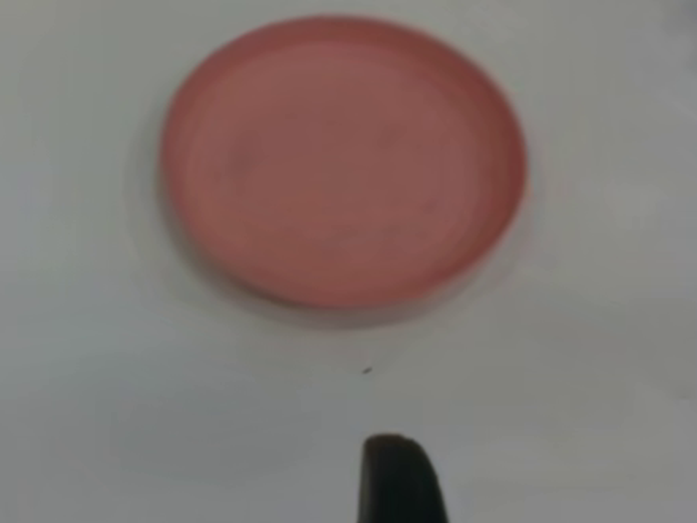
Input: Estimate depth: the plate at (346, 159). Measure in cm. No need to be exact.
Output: 55 cm
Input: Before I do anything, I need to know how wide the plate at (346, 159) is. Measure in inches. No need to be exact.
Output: 8 in
